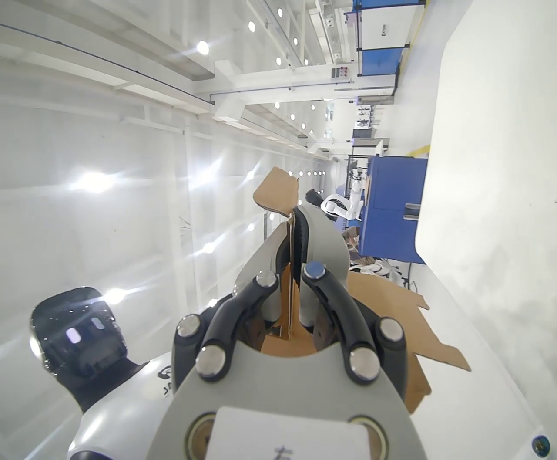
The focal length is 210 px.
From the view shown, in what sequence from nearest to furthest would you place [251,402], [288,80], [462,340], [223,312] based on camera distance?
[251,402] → [223,312] → [462,340] → [288,80]

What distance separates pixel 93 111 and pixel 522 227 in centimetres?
463.8

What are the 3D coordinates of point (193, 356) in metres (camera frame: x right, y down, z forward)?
(-0.031, 0.043, 0.064)

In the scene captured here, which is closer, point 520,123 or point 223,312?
point 223,312

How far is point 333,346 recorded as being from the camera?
66 millimetres

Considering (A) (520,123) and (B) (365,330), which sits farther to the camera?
(A) (520,123)

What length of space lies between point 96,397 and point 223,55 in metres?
5.906

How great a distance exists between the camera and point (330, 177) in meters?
8.134

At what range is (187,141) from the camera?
441.0 centimetres

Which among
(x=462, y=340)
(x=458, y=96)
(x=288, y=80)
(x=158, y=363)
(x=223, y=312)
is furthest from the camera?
(x=288, y=80)

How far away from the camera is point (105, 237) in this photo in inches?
126.92

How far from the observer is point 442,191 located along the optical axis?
1.676ft

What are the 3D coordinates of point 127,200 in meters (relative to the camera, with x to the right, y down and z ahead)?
(-2.870, -0.367, 3.487)

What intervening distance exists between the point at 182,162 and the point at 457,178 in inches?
192.15

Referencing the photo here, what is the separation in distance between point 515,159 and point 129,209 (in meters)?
4.552

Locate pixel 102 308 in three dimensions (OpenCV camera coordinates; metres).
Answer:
(-0.476, 0.222, 0.486)

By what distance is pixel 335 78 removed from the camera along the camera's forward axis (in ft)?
14.786

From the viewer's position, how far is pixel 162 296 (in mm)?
4151

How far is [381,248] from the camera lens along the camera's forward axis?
52.50 inches

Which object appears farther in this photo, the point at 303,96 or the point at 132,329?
the point at 303,96

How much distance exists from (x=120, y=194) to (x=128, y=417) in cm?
414.6

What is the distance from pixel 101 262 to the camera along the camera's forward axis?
10.478ft

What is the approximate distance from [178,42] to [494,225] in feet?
17.090
